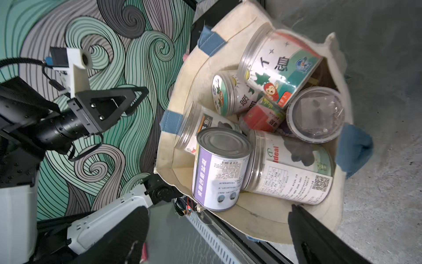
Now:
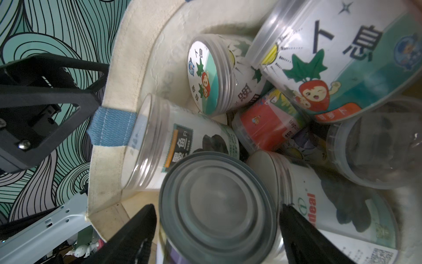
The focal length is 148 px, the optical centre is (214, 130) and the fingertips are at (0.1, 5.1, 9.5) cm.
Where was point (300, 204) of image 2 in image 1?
[268, 151]
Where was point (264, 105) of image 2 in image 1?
[255, 106]
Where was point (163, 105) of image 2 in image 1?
[198, 106]
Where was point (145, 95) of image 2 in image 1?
[188, 105]
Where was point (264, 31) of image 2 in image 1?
[241, 64]
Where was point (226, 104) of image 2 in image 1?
[232, 106]
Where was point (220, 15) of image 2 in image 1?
[228, 60]
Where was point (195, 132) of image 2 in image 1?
[214, 119]
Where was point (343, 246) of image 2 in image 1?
[295, 173]
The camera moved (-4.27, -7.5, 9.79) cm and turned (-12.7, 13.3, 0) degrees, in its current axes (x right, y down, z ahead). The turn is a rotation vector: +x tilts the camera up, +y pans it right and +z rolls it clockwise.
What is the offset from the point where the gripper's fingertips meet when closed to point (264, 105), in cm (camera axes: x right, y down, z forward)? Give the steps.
Same point in image 1: (255, 106)
Lens distortion: small
With the camera's turn undone = (255, 106) rotated by (12.7, -13.3, 0) degrees = (221, 72)
Disparity in x = 221 - 264 = -43 px
Pixels from centre = 221 - 214 = 7 px
Depth = (focal length * move right - pixels from centre * move ahead) / disparity = (148 * (-4.27) - 7 * 9.79) / (-43) = (-631.96 - 68.53) / (-43) = -700.49 / (-43) = 16.3 cm
Right of the camera ~ 5.4 cm
Down from the camera ~ -2.6 cm
Offset = (right, down, depth) - fingertips = (5.4, -2.6, 16.3) - (0.1, 5.1, 9.5) = (5.3, -7.7, 6.8) cm
If I closed now, would that point be between the fingertips? no
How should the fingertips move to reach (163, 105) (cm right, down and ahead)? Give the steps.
Same point in image 1: (198, 106)
Lens distortion: small
With the camera's turn undone = (198, 106) rotated by (12.7, -13.3, 0) degrees = (159, 68)
Disparity in y = 68 - 105 = -37 px
Pixels from centre = 68 - 130 = -62 px
Depth = (focal length * move down - pixels from centre * move ahead) / disparity = (148 * (-7.5) - (-62) * 9.79) / (-37) = (-1110 - (-606.98)) / (-37) = -503.02 / (-37) = 13.6 cm
Right of the camera = (x - centre x) * depth / focal length = (163 - 214) * 13.6 / 148 = -4.7 cm
Down from the camera = (y - centre y) * depth / focal length = (105 - 130) * 13.6 / 148 = -2.3 cm
Offset = (right, down, depth) - fingertips = (-4.7, -2.3, 13.6) - (0.1, 5.1, 9.5) = (-4.8, -7.4, 4.1) cm
If I closed now, would that point be between the fingertips? no
